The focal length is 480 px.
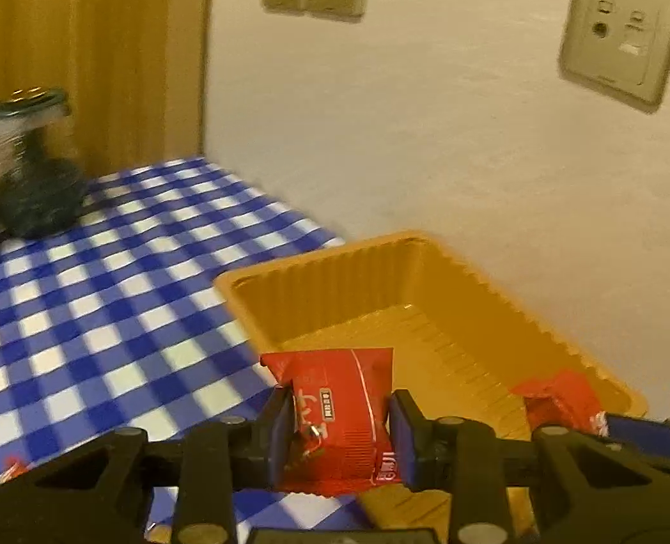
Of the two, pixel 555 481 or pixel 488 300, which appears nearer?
pixel 555 481

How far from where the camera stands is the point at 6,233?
1.622 ft

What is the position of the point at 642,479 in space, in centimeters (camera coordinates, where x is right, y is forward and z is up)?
(5.6, 6.7, -3.7)

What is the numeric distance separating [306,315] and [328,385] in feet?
0.853

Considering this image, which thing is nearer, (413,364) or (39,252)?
(413,364)

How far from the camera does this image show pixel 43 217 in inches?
18.80

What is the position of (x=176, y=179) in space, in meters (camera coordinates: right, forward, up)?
(-0.228, 0.652, 0.133)

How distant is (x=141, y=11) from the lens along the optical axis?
54.8cm

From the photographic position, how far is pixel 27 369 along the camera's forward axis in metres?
0.333

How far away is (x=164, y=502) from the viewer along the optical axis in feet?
0.851

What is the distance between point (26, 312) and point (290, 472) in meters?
0.382

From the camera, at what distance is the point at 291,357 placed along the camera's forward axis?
158 millimetres

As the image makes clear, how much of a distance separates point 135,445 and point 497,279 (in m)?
0.383

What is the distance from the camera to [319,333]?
1.363 feet

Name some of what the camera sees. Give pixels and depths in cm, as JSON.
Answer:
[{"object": "blue-and-white checked cloth", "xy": [55, 327], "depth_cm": 38.0}, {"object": "orange plastic tray", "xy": [490, 340], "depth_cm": 38.7}, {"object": "wide red packet", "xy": [337, 417], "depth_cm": 13.8}]

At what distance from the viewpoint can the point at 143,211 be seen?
569mm

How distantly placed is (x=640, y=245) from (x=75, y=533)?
0.376 metres

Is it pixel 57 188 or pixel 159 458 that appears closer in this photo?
pixel 159 458
